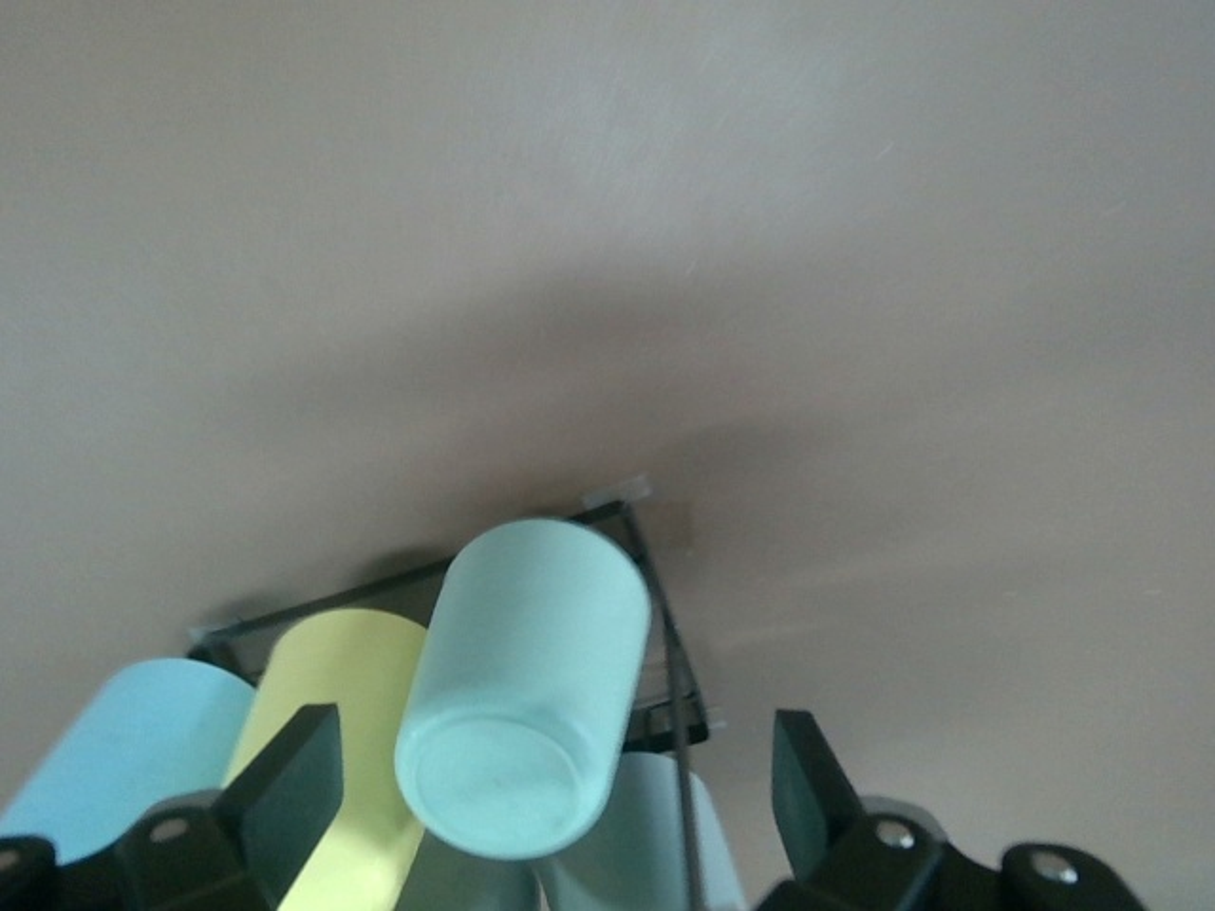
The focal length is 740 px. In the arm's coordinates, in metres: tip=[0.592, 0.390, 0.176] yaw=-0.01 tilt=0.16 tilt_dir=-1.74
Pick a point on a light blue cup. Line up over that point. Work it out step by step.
Light blue cup: pixel (521, 697)
Spot straight below the gripper: (577, 614)
Gap right in the image ≈ -0.013 m
Gap up in the image ≈ -0.008 m
Image right, in the arm's axes = (cos(yaw), sin(yaw)) = (cos(-0.01), sin(-0.01)) = (1.000, -0.010)
Image up, in the arm's axes = (-sin(yaw), cos(yaw)) = (0.010, 1.000)
Move = gap right · image right + gap up · image up = -0.013 · (1.000, -0.010) + (-0.008) · (0.010, 1.000) = (-0.013, -0.008) m
Target = tip + move = (0.592, 0.390) + (-0.013, -0.008) = (0.579, 0.382) m
Distance to move = √((-0.013)² + (-0.008)²) = 0.015 m
Lined up to begin with (within 0.02 m)? 0.015 < 0.02, so yes
